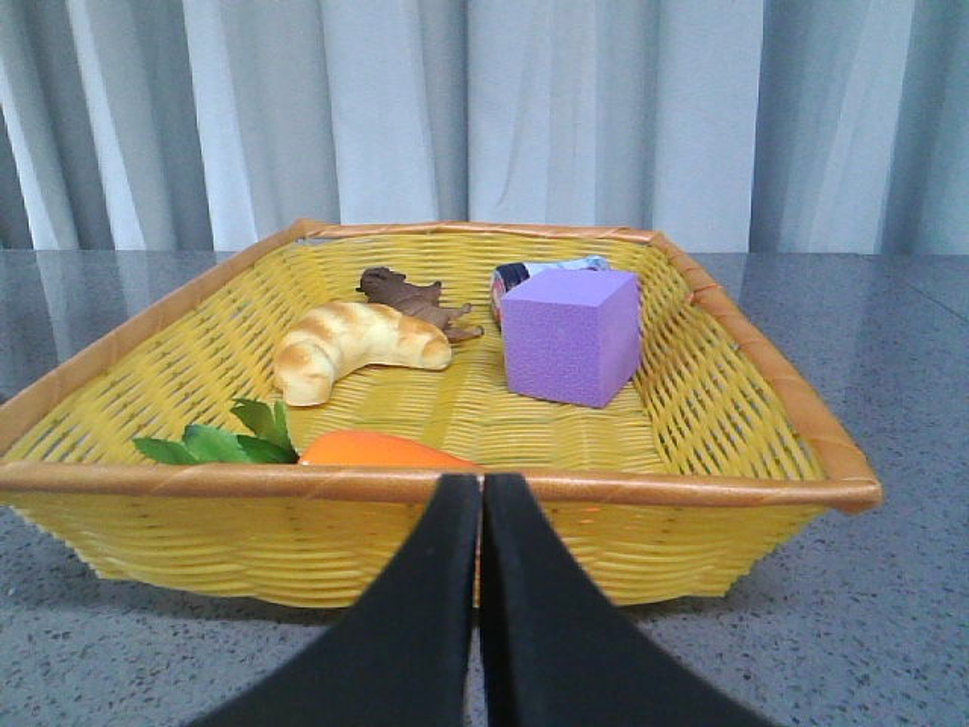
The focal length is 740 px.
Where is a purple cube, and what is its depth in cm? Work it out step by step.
Location: (568, 335)
Opposite edges: (503, 336), (641, 330)
Size in pixels = sqrt((641 - 503)^2 + (336 - 330)^2) = 138 px
Actual size ≈ 8.0 cm
Distance = focal length * actual size / size in pixels = 740 * 8.0 / 138 = 42.9 cm
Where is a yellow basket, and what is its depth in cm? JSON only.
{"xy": [364, 533], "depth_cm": 22.0}
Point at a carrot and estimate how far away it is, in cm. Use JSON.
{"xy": [379, 449], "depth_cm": 28.3}
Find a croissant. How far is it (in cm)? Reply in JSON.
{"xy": [356, 344], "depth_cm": 42.6}
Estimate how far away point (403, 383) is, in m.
0.427
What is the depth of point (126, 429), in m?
0.296
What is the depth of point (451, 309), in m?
0.490
